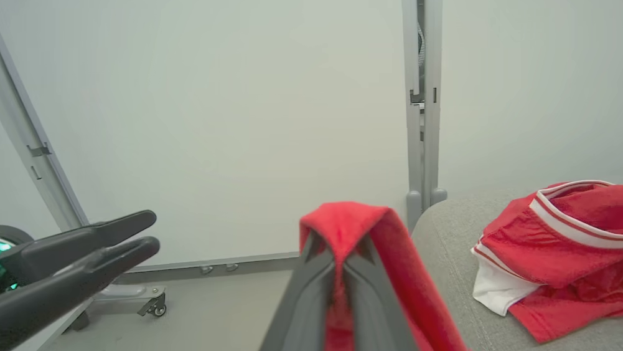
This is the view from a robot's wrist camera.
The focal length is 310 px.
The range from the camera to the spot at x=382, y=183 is 0.805 m.
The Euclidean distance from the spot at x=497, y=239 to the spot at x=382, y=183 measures 0.517 m.
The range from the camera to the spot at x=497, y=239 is 0.290 m.
